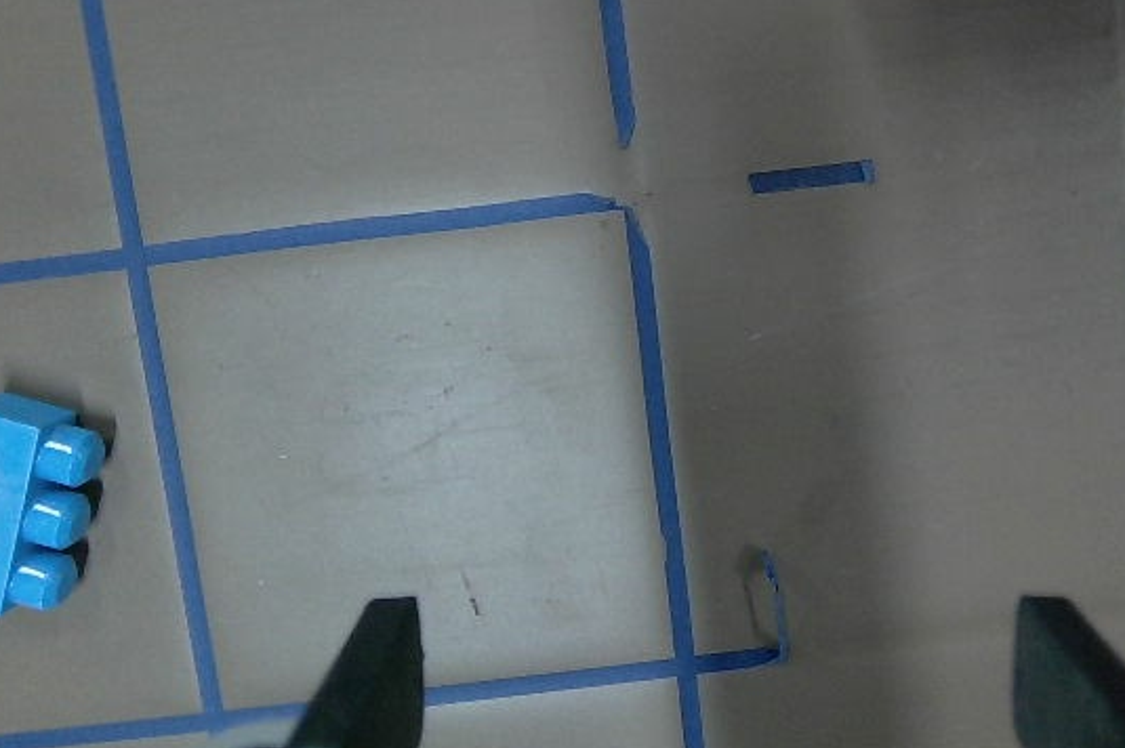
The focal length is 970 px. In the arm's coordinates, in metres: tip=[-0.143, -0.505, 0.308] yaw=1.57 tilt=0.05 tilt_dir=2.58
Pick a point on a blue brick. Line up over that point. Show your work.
Blue brick: pixel (34, 452)
Spot straight below the gripper: (662, 334)
Gap right in the image ≈ -0.292 m
Gap up in the image ≈ -0.044 m
Image right, in the arm's axes = (cos(yaw), sin(yaw)) = (cos(1.57), sin(1.57)) = (0.001, 1.000)
Image up, in the arm's axes = (-sin(yaw), cos(yaw)) = (-1.000, 0.001)
Move = gap right × image right + gap up × image up = -0.292 × (0.001, 1.000) + (-0.044) × (-1.000, 0.001) = (0.044, -0.292) m
Target = tip + move = (-0.143, -0.505) + (0.044, -0.292) = (-0.099, -0.797) m
Length of the move = √(0.044² + (-0.292)²) = 0.295 m
Lined up to begin with (within 0.02 m)? 0.295 ≥ 0.02, so no
